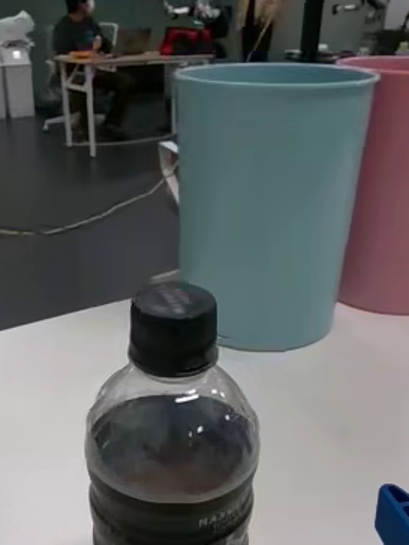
[request] I'd like the distance from the camera to the surface at (334, 150). (Unit: centimetres) Number only.
[reply] 46.2
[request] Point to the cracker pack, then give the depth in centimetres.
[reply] Not in this picture
[request] Along the viewing direction, how far away is the light blue bin at (267, 196) in centimetres? Number only.
[reply] 46.4
[request] What is the true 3D distance from the surface at (150, 491) to the PET bottle at (173, 488) in centimetres? Number only.
[reply] 0.8
[request] Is it more than 80 centimetres from the camera to the surface at (285, 252)? (Y/N)
[reply] N
